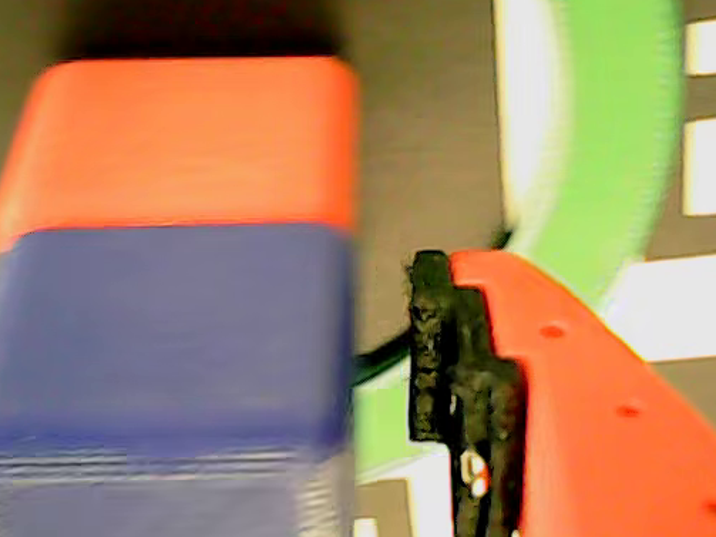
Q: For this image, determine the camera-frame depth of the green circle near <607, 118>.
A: Depth: 5.2 in.
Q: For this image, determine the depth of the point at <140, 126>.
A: Depth: 4.6 in.
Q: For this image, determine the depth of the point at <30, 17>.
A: Depth: 5.1 in.
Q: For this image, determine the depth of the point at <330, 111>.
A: Depth: 4.8 in.
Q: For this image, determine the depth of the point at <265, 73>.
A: Depth: 4.9 in.
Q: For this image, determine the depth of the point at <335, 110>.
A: Depth: 4.8 in.
